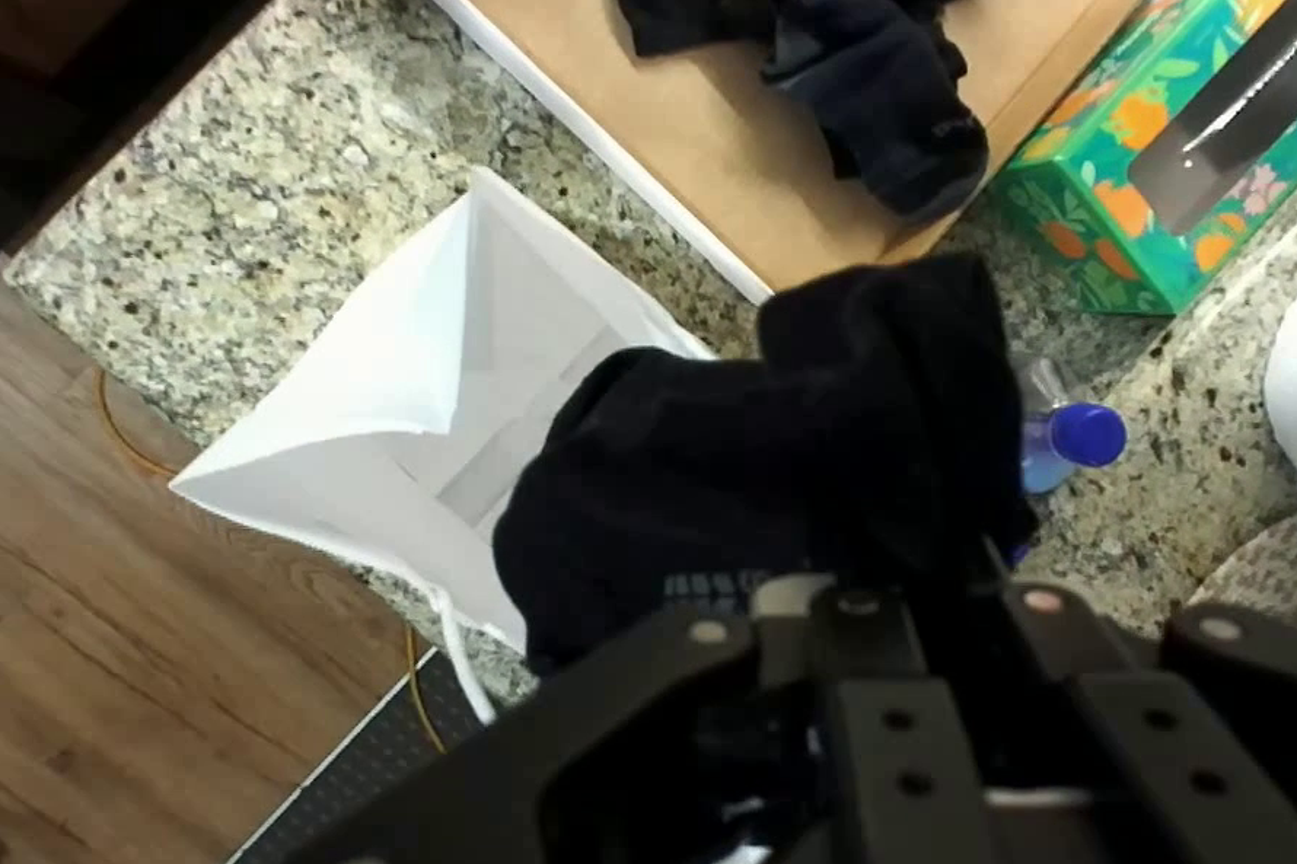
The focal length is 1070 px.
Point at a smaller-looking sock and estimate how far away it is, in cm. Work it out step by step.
Location: (856, 64)
Opposite edges: (826, 136), (939, 48)
Span in the image = √((939 - 826)² + (136 - 48)²) = 143 px
True span ≈ 7.6 cm
Depth = focal length × true span / span in the image = 1070 × 7.6 / 143 = 56.9 cm
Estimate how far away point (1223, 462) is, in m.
0.610
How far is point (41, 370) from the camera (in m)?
1.352
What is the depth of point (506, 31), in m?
0.591
